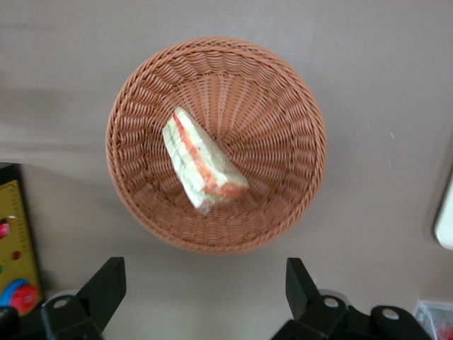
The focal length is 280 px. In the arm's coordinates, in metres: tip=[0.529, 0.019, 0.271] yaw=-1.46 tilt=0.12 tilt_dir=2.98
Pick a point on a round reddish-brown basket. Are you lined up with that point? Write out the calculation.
Round reddish-brown basket: at (253, 104)
Going straight down, the gripper lands at: (220, 185)
Offset right in the image ≈ 0.042 m
Offset up in the image ≈ 0.082 m
Image right, in the arm's axes = (cos(yaw), sin(yaw)) = (cos(-1.46), sin(-1.46)) = (0.111, -0.994)
Image up, in the arm's axes = (-sin(yaw), cos(yaw)) = (0.994, 0.111)
Move = offset right × image right + offset up × image up = 0.042 × (0.111, -0.994) + 0.082 × (0.994, 0.111) = (0.086, -0.033) m
Target = tip + move = (0.529, 0.019) + (0.086, -0.033) = (0.615, -0.014) m
Length of the move = √(0.086² + (-0.033)²) = 0.092 m
Lined up (within 0.02 m)? 0.092 ≥ 0.02, so no
